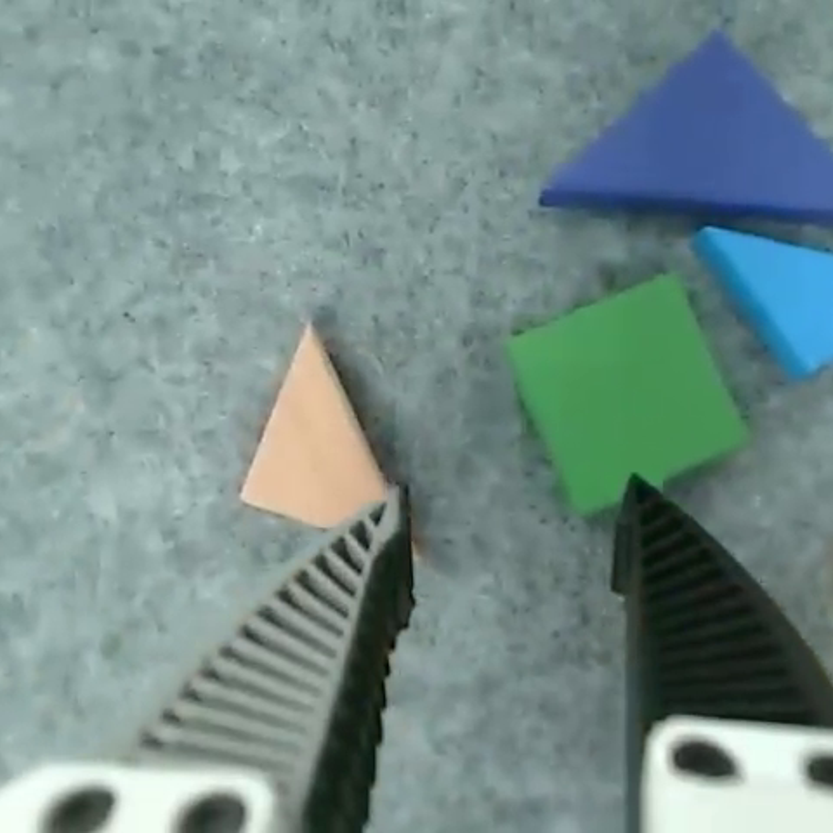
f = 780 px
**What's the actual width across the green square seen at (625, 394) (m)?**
Approximately 0.035 m.

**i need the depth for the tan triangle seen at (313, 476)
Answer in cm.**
I'd estimate 14.0 cm.

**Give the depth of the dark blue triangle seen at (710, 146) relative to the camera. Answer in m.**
It's about 0.150 m away.

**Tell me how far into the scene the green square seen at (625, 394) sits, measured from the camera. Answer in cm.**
That's 14.5 cm.

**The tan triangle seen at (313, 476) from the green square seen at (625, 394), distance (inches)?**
Roughly 2.3 in.

